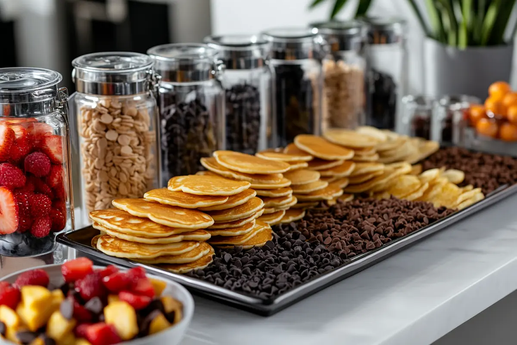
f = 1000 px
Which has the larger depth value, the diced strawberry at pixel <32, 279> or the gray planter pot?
the gray planter pot
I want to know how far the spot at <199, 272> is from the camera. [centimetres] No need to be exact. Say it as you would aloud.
eighty-one centimetres
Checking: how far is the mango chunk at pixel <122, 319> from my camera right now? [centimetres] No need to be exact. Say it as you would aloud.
sixty-seven centimetres
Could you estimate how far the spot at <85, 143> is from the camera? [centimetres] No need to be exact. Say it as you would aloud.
ninety-four centimetres
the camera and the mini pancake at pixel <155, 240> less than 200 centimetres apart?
yes
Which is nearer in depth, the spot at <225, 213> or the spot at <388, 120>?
the spot at <225, 213>
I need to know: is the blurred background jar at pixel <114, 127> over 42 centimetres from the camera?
yes
